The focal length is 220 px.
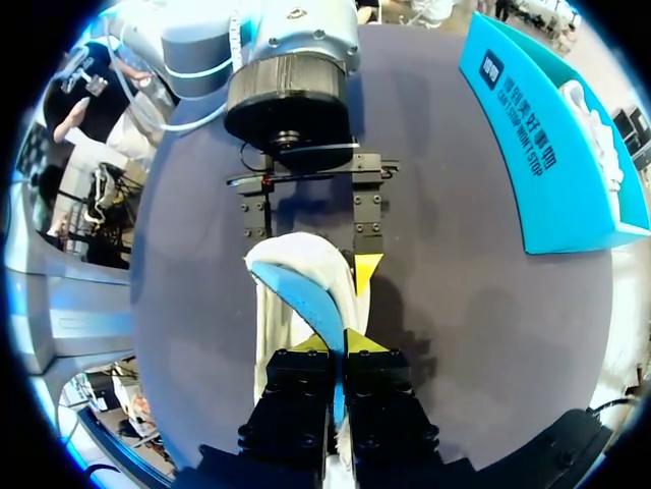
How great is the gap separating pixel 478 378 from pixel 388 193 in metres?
0.24

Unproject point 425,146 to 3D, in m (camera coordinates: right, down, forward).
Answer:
(0.106, -0.129, 0.227)

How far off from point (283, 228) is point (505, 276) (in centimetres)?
26.1

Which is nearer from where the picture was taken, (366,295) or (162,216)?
(366,295)

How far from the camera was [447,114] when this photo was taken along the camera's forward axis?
232mm

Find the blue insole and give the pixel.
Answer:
(305, 295)

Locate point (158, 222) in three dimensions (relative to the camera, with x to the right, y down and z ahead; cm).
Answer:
(-31.0, -4.8, 26.5)

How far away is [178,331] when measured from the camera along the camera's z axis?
229 mm

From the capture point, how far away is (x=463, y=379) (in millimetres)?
178

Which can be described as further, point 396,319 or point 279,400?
point 396,319

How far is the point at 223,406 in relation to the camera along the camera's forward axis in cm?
20.3

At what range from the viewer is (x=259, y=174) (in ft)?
0.49

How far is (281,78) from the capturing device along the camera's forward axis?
0.07m

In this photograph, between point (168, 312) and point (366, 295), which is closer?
point (366, 295)

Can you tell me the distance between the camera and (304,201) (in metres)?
0.23

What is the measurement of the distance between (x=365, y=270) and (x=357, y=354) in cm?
7.8

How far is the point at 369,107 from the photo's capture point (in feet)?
0.81

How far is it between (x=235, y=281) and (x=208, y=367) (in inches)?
5.20
